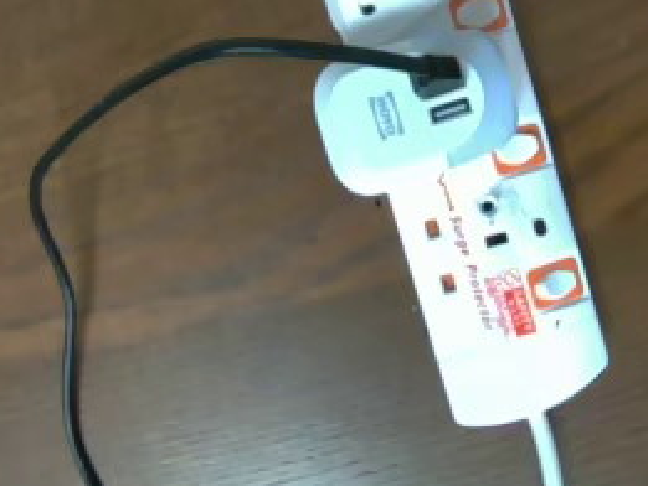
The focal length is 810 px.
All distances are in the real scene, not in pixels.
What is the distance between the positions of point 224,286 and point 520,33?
0.533 ft

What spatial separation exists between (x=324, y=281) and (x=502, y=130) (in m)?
0.105

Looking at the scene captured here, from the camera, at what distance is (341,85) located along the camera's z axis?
0.283 metres

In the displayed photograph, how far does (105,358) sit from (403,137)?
17.3 cm

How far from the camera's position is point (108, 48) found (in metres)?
0.351

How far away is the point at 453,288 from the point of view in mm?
316

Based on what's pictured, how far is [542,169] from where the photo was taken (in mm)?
314

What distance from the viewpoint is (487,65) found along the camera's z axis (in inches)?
10.98

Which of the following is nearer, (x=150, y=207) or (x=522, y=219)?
(x=522, y=219)

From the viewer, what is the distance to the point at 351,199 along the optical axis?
34.3 cm

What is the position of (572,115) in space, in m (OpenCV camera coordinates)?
(0.101, -0.052, 0.331)

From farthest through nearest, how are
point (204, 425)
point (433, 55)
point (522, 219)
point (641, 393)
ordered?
point (204, 425) > point (641, 393) > point (522, 219) > point (433, 55)

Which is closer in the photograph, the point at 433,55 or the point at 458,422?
the point at 433,55

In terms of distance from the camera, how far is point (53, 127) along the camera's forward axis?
35.6 cm

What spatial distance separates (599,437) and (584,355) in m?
0.047

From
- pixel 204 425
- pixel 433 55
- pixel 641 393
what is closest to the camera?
pixel 433 55

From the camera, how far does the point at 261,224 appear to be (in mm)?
348

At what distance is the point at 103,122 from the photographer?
0.354 m

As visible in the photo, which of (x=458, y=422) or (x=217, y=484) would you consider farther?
(x=217, y=484)

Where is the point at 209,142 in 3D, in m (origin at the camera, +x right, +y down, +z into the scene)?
(-0.049, -0.043, 0.349)

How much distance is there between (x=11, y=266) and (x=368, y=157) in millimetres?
181

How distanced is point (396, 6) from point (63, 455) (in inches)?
9.65

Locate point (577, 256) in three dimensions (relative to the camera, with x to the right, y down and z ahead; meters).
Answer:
(0.099, 0.006, 0.317)
